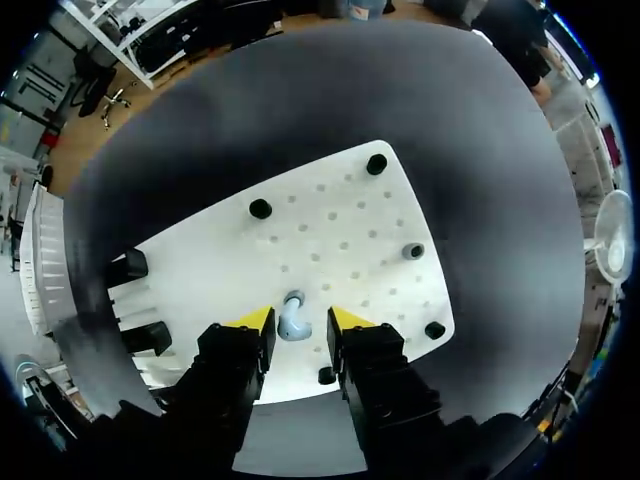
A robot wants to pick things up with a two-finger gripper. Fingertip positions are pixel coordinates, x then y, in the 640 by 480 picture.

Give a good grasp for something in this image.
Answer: [[267, 311], [329, 309]]

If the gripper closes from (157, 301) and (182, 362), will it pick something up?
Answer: Yes

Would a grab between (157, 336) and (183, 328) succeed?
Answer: Yes

